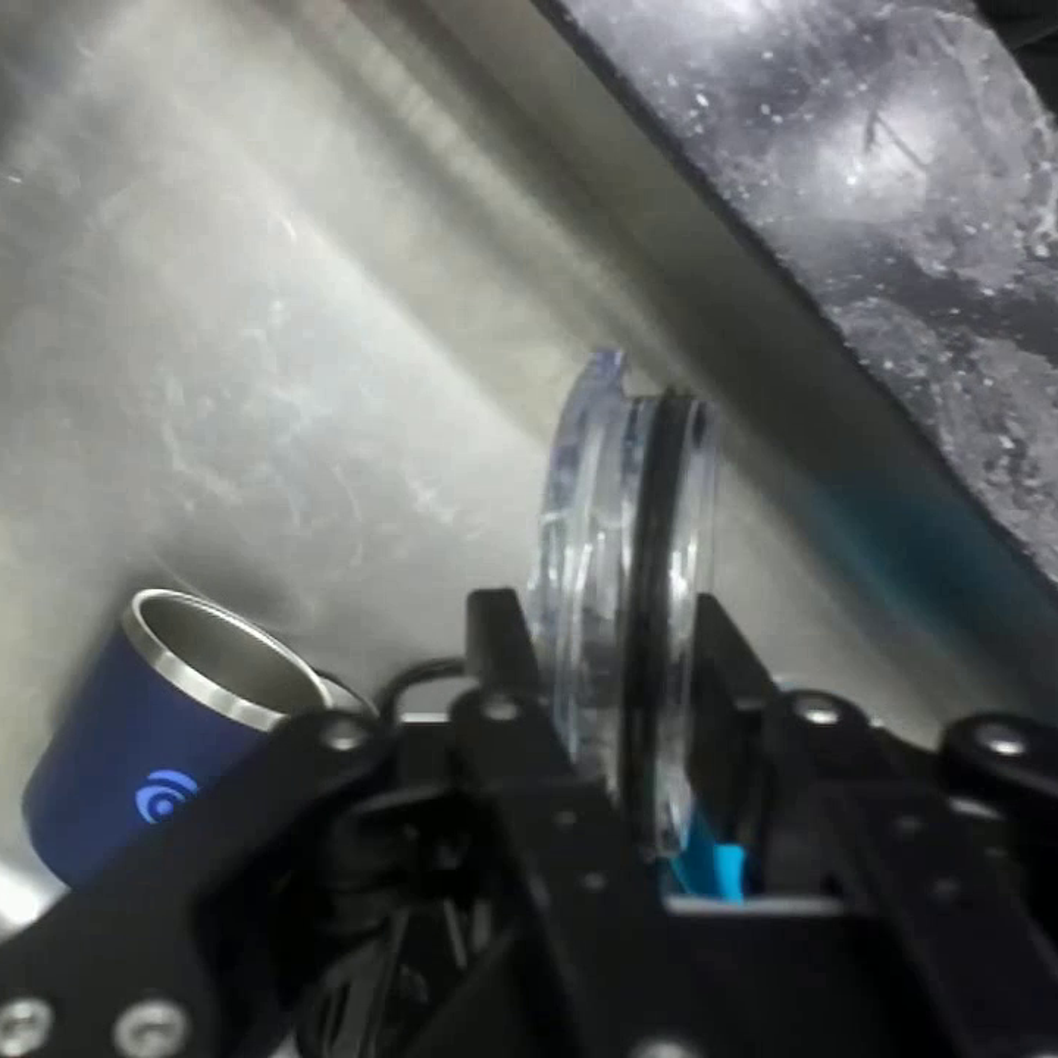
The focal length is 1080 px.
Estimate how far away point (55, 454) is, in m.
0.429
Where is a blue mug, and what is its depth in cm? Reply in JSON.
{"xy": [196, 681], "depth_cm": 37.7}
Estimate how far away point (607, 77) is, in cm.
29.4
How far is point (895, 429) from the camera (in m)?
0.336
